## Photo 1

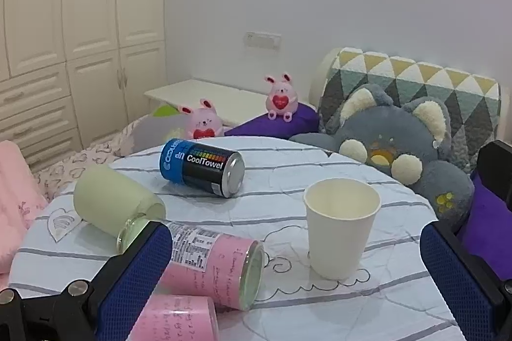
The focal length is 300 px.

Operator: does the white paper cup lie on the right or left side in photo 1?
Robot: right
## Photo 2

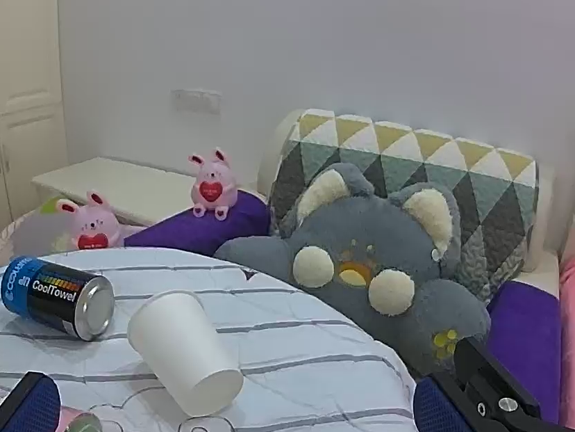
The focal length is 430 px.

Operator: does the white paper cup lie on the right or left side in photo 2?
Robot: left
